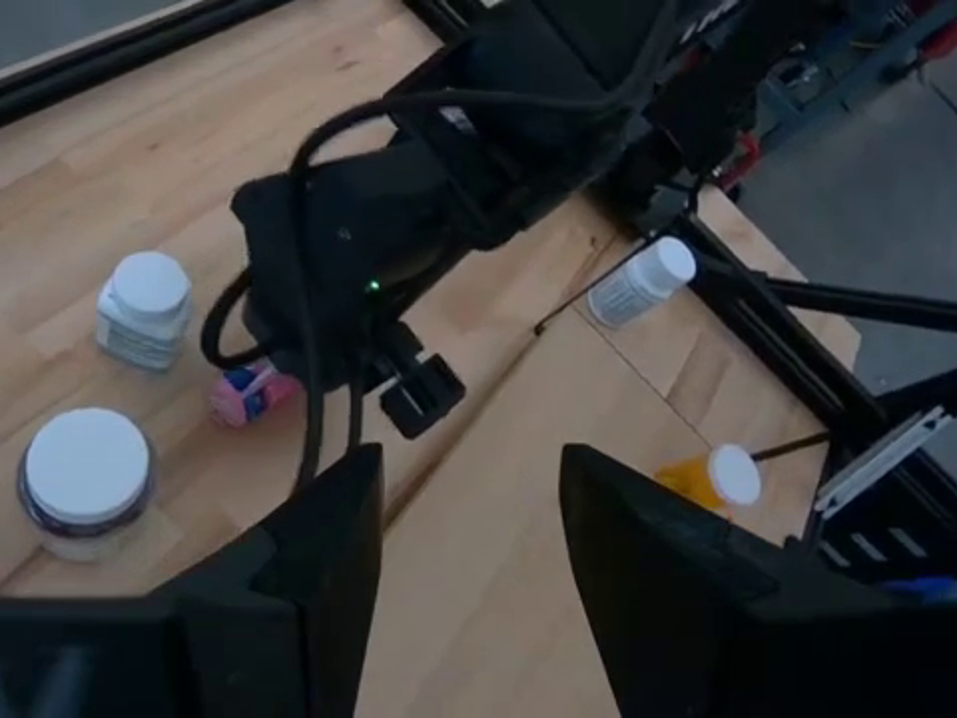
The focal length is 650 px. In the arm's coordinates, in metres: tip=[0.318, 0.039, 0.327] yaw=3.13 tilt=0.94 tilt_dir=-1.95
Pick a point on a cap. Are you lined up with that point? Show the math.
Cap: pixel (88, 449)
Where the gripper would land, going straight down: (182, 647)
Gap right in the image: about -0.070 m
Gap up in the image: about 0.070 m
Image right, in the arm's axes = (cos(yaw), sin(yaw)) = (cos(3.13), sin(3.13)) = (-1.000, 0.012)
Image up, in the arm's axes = (-sin(yaw), cos(yaw)) = (-0.012, -1.000)
Move = gap right * image right + gap up * image up = -0.070 * (-1.000, 0.012) + 0.070 * (-0.012, -1.000) = (0.069, -0.071) m
Target = tip + move = (0.318, 0.039) + (0.069, -0.071) = (0.387, -0.032) m
Length of the move = sqrt(0.069^2 + (-0.071)^2) = 0.099 m
Lined up (within 0.02 m)? 0.099 >= 0.02, so no
